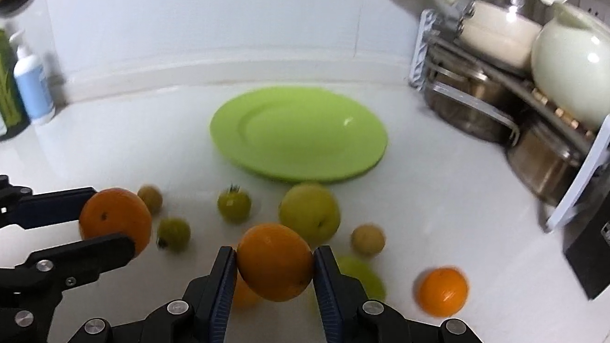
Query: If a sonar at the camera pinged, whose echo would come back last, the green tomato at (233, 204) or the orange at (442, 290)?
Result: the green tomato
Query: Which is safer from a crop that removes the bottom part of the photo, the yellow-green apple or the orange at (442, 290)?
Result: the yellow-green apple
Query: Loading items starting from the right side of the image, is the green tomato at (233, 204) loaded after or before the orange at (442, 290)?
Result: after
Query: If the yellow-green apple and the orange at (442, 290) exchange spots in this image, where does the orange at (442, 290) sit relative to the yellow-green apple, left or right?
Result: left
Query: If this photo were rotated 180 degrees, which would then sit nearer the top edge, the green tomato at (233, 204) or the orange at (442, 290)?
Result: the orange
